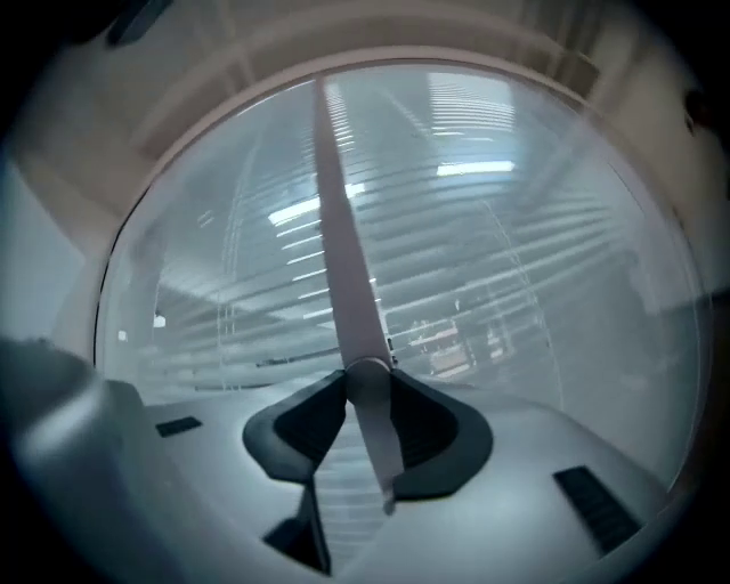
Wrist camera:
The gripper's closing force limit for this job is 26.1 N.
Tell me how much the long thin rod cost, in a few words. Can't tell from the photo.
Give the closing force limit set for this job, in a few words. 26.1 N
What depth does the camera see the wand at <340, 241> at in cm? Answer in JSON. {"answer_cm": 13.6}
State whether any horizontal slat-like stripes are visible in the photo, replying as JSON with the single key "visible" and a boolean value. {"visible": true}
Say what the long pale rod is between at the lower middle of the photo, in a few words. Between two dark gripper fingers.
